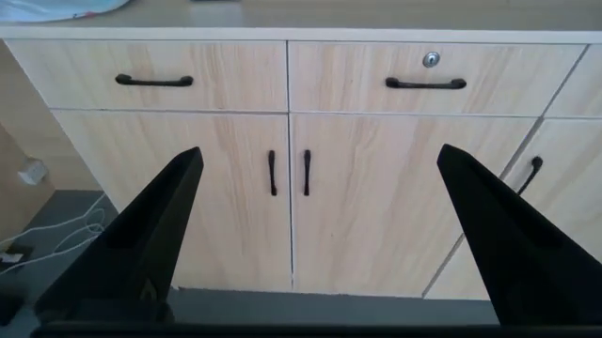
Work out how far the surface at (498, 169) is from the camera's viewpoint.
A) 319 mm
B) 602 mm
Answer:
B) 602 mm
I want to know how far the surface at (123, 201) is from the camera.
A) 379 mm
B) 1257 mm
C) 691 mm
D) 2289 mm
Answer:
C) 691 mm
